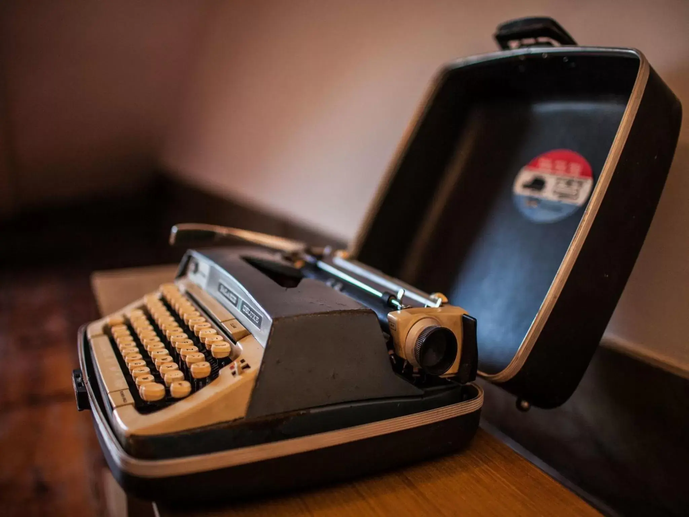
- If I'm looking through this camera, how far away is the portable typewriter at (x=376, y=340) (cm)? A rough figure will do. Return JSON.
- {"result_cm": 57}
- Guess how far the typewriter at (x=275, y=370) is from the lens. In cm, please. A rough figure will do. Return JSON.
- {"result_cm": 54}
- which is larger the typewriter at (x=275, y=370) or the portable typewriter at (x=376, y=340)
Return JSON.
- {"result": "portable typewriter"}
